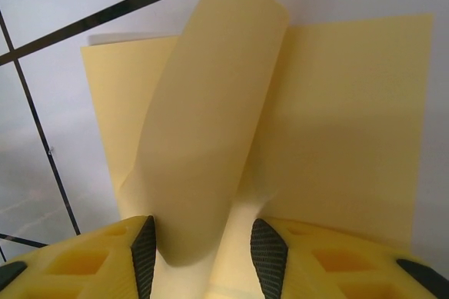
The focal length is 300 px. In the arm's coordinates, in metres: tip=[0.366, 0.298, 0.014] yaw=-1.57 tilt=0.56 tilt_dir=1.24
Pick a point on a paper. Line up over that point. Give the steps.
Paper: pixel (211, 122)
Going straight down, the gripper lands at: (211, 227)
Error right in the image: about 0.001 m
Error up in the image: about 0.034 m
Image right, in the arm's axes = (cos(yaw), sin(yaw)) = (cos(-1.57), sin(-1.57)) = (0.001, -1.000)
Image up, in the arm's axes = (-sin(yaw), cos(yaw)) = (1.000, 0.001)
Move = error right * image right + error up * image up = 0.001 * (0.001, -1.000) + 0.034 * (1.000, 0.001) = (0.034, -0.001) m
Goal = tip + move = (0.366, 0.298) + (0.034, -0.001) = (0.400, 0.297) m
Distance to move = sqrt(0.034^2 + (-0.001)^2) = 0.034 m
Already lined up (within 0.02 m)? 0.034 >= 0.02, so no
